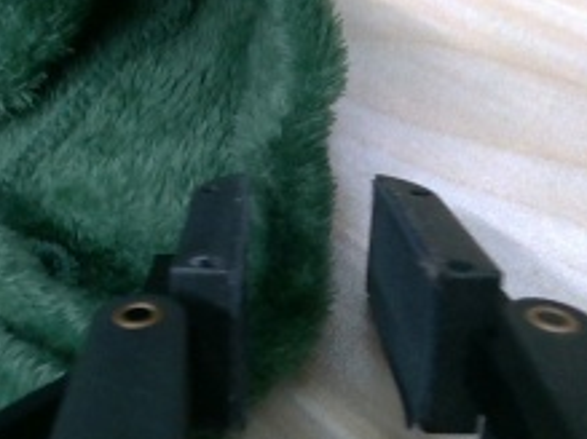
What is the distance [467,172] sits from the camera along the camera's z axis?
0.425 ft

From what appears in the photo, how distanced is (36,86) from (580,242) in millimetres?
118

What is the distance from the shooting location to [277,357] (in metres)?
0.105

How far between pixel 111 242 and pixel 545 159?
0.302ft

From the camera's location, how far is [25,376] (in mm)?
81

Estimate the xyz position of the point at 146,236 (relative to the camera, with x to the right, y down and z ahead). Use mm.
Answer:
(-26, 3, 101)

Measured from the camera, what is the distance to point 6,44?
4.52 inches

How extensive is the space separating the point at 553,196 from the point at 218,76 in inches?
2.92

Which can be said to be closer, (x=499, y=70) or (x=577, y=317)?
(x=577, y=317)

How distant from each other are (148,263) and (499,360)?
0.056 metres

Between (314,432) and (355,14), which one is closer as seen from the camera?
(314,432)

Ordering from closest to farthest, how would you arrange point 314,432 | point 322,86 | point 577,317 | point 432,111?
point 577,317 → point 322,86 → point 314,432 → point 432,111

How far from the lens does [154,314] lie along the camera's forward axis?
66mm

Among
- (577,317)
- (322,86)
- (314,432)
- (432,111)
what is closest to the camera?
(577,317)

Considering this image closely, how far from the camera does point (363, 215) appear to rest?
0.129 m

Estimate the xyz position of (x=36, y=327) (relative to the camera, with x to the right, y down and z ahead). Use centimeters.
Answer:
(-3.9, 1.6, 8.6)

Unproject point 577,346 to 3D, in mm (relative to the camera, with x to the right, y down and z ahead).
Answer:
(31, 14, 66)

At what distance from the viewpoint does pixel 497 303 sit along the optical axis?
74 millimetres

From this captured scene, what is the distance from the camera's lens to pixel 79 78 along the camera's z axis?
0.124 meters

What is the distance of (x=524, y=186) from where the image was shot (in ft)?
0.416

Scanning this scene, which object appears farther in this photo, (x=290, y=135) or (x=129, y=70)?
(x=129, y=70)
